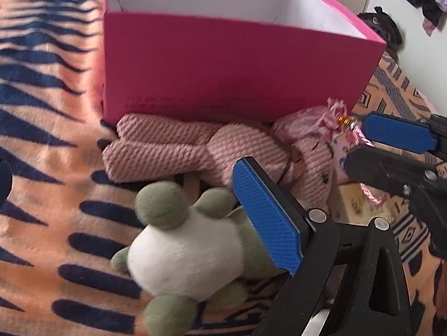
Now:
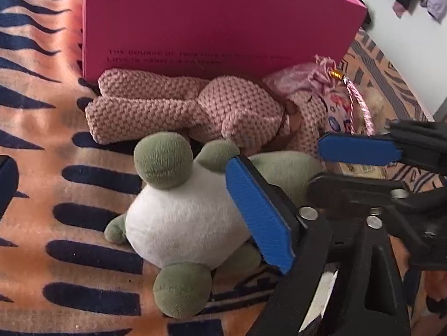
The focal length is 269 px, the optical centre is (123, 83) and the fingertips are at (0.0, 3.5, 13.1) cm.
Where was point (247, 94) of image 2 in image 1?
[253, 142]
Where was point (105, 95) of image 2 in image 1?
[122, 138]
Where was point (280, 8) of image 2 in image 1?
[294, 54]
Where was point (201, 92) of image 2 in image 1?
[211, 137]
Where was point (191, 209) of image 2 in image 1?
[181, 250]
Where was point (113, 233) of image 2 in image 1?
[117, 262]
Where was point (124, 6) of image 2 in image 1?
[141, 59]
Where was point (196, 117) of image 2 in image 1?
[203, 163]
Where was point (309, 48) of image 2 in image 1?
[324, 89]
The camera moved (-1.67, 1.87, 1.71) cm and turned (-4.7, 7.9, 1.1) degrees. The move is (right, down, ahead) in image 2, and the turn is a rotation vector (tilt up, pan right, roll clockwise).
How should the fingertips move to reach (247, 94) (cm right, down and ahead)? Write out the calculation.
In image 1: (253, 142)
Lens distortion: too large to triangulate
Depth by eye ≈ 16.9 cm
Right of the camera ≈ 8.4 cm
Down from the camera ≈ 0.8 cm
From the fingertips = (right, down, depth) - fingertips = (8.4, 0.8, 16.9) - (0.0, 3.5, 13.1) = (8.4, -2.7, 3.8) cm
Would closing now pinch that exact spot? no
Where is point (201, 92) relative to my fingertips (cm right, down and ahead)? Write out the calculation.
In image 1: (211, 137)
Lens distortion: too large to triangulate
Depth by eye ≈ 19.8 cm
Right of the camera ≈ 5.9 cm
Down from the camera ≈ 0.6 cm
From the fingertips = (right, down, depth) - fingertips = (5.9, 0.6, 19.8) - (0.0, 3.5, 13.1) = (5.9, -2.9, 6.7) cm
Would closing now pinch that exact spot? no
